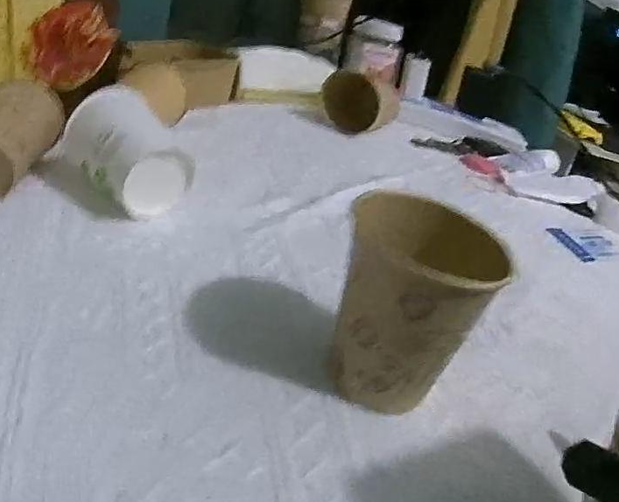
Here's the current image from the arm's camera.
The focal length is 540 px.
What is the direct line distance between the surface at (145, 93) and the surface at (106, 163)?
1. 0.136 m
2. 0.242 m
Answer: 1
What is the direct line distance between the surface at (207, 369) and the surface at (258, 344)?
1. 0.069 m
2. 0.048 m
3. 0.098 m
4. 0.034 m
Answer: 4
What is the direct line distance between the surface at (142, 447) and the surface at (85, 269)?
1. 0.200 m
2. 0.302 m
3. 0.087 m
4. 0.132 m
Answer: 4
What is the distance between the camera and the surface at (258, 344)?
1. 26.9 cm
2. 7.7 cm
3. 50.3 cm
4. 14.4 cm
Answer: 1
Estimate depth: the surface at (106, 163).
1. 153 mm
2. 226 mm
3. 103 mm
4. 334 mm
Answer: 4
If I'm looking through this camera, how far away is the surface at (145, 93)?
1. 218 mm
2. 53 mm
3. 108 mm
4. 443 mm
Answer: 4
